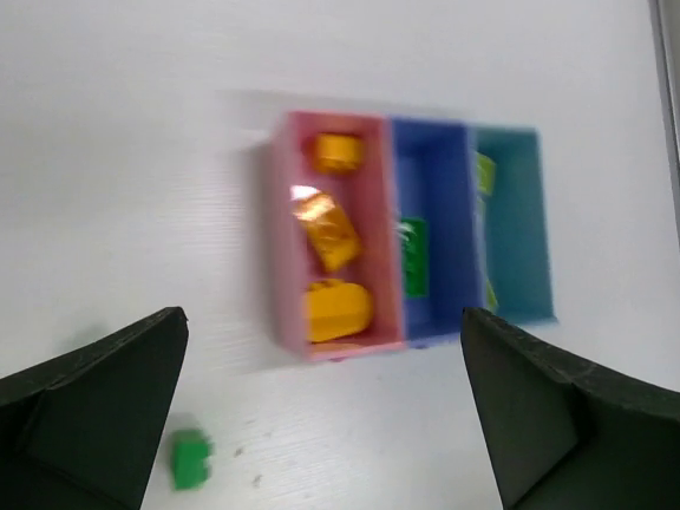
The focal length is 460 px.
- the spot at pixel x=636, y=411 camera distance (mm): 63
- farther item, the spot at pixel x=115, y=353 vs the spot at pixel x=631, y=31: spot at pixel x=631, y=31
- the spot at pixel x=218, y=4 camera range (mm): 363
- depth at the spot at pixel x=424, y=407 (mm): 409
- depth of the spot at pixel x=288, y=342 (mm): 345
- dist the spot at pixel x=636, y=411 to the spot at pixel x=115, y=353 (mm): 102
